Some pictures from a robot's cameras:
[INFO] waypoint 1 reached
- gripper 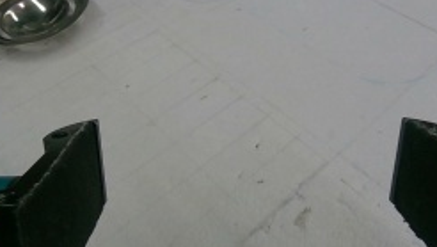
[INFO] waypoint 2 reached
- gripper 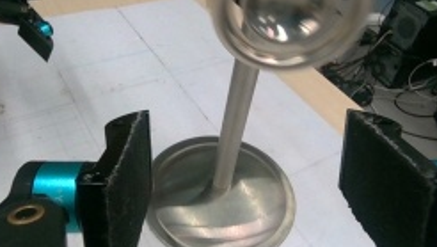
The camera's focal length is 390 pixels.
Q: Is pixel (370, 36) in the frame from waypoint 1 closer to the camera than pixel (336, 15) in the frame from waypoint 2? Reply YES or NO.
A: NO
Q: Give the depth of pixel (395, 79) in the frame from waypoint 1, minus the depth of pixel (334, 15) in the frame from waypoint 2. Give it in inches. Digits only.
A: 1.6
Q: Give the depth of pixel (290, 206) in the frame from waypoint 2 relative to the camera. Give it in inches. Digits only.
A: 14.6
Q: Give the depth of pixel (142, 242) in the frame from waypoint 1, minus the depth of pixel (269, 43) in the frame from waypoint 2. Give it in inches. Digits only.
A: -1.3
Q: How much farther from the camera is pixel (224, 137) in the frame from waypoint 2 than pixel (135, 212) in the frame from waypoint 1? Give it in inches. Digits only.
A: 5.7
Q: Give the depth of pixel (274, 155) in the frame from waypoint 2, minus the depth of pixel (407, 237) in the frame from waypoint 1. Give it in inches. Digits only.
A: 10.1
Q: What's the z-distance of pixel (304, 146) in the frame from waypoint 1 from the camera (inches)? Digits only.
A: 7.6
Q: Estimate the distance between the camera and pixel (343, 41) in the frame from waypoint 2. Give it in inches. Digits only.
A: 7.4
